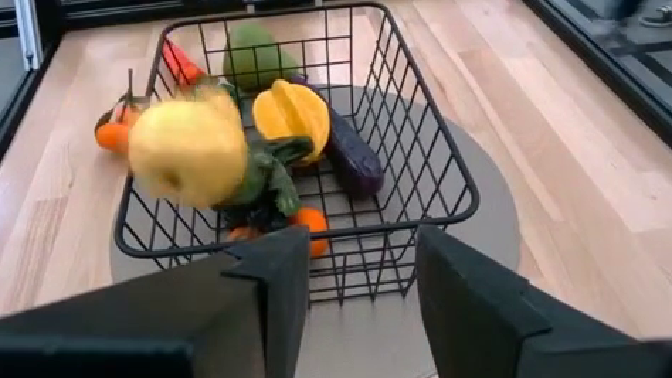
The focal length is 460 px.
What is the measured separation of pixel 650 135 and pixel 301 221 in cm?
39.6

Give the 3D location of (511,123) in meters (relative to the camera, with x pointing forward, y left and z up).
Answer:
(0.512, -0.190, 0.071)

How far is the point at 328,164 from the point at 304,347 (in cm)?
18.8

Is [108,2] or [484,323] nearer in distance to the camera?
[484,323]

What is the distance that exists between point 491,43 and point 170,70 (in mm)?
421

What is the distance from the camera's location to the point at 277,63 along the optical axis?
0.494 metres

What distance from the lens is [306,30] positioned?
65.8cm

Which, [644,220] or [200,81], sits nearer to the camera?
[644,220]

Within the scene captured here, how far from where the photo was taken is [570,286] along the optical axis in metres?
0.372

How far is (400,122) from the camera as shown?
49.9 cm

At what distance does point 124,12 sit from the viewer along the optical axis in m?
0.693

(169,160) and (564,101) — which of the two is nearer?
(169,160)

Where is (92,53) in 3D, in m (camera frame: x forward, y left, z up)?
(0.656, 0.360, 0.201)

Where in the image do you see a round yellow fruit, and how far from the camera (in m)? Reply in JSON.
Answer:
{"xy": [186, 150], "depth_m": 0.257}

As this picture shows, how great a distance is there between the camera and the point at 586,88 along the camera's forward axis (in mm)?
553

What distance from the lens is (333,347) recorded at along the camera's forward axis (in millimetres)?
328

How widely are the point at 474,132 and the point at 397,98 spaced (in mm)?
90

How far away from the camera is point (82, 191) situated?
45.5cm
